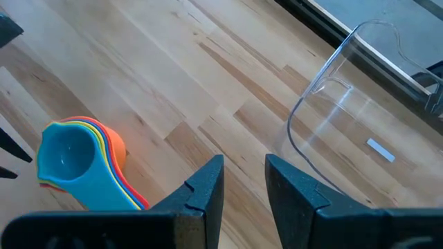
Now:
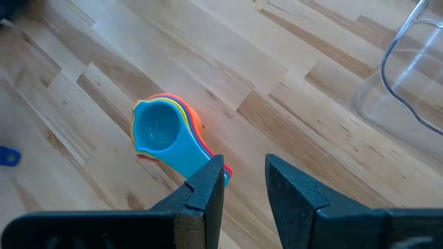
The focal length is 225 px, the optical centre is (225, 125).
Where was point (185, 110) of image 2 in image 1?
[105, 138]
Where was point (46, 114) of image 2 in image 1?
out of view
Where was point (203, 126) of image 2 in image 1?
[127, 152]
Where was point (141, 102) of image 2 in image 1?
[53, 123]
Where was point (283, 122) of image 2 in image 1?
[209, 155]
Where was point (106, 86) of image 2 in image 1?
[18, 96]
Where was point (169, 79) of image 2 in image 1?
[97, 98]
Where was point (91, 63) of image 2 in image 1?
[3, 68]
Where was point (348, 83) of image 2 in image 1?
[271, 124]
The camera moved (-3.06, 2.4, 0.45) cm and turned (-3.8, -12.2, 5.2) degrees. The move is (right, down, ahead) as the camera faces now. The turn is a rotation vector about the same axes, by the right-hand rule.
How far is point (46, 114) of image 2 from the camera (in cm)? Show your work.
Match in image 1: out of view, so can't triangulate
Depth by eye ~ 38.4 cm
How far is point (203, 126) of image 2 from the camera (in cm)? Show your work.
Match in image 1: (127, 152)
Lens distortion: small
Without the rotation = (127, 152) rotated by (3.8, 12.2, -5.2) degrees = (182, 142)
Disparity in x = 182 - 203 = -21 px
Pixels from centre = 182 - 225 = -43 px
Depth = (focal length * move right - pixels from centre * move ahead) / disparity = (225 * (-3.06) - (-43) * 0.45) / (-21) = (-688.5 - (-19.35)) / (-21) = -669.15 / (-21) = 31.9 cm
